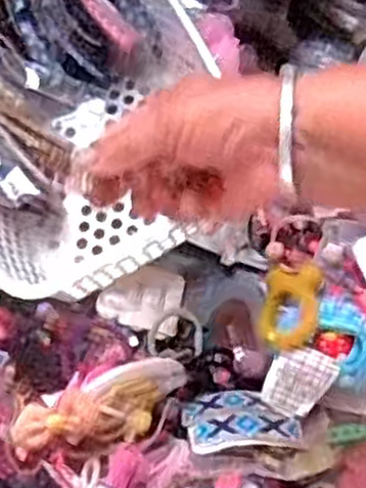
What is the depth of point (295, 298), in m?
0.581
